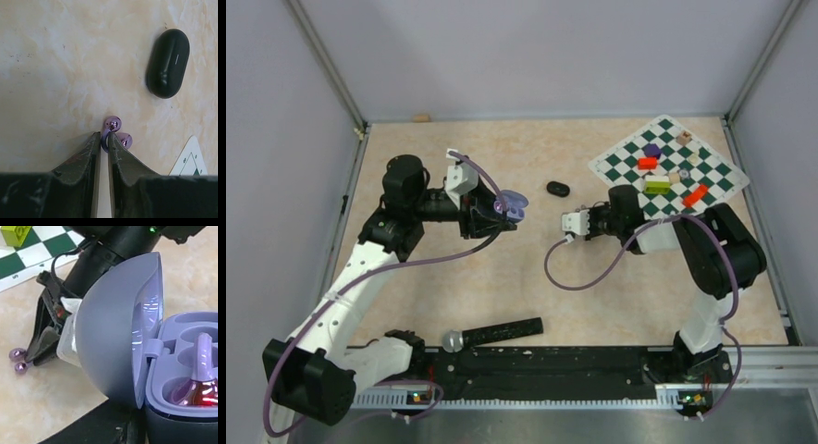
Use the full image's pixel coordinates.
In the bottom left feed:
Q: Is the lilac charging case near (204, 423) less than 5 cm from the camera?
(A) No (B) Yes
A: (A) No
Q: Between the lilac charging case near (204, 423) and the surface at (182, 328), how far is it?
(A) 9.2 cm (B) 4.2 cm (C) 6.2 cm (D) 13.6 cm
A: (B) 4.2 cm
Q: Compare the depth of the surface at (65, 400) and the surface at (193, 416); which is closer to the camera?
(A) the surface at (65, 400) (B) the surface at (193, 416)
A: (B) the surface at (193, 416)
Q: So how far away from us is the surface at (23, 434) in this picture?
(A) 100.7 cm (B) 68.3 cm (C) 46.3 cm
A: (C) 46.3 cm
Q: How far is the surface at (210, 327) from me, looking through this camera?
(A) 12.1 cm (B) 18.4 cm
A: (A) 12.1 cm
